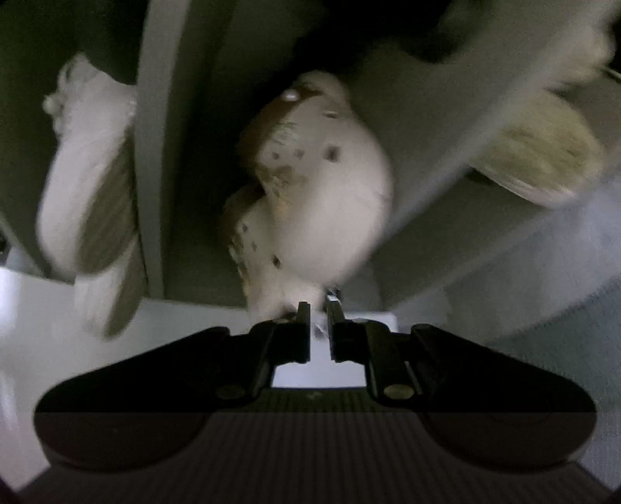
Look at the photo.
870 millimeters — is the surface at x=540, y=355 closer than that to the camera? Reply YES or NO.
YES
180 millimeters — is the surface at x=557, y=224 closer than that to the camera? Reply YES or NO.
NO
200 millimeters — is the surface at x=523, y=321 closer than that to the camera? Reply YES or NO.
NO
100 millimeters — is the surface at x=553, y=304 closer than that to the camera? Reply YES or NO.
NO
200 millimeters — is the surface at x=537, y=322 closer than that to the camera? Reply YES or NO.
NO
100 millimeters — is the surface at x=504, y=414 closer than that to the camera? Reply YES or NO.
YES
